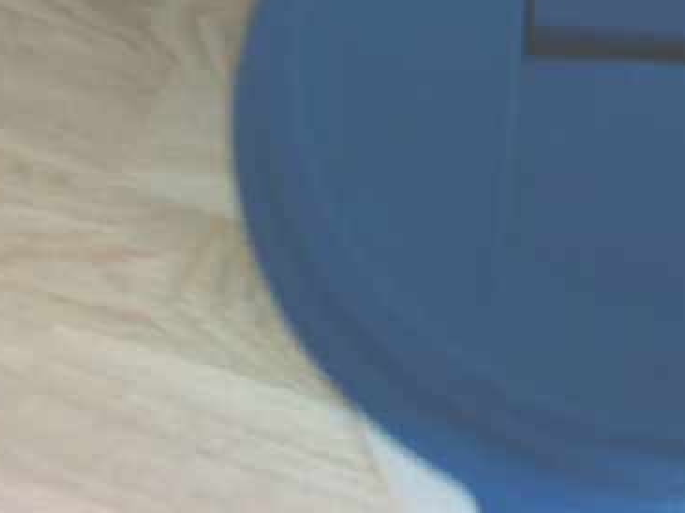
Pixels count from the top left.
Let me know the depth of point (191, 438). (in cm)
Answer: 35.9 centimeters
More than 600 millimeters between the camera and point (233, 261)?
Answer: no
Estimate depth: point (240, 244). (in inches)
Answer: 15.0 inches
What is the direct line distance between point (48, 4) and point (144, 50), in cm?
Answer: 4.1 centimeters
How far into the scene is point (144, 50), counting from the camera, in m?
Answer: 0.409 meters
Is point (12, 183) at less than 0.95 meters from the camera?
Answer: yes
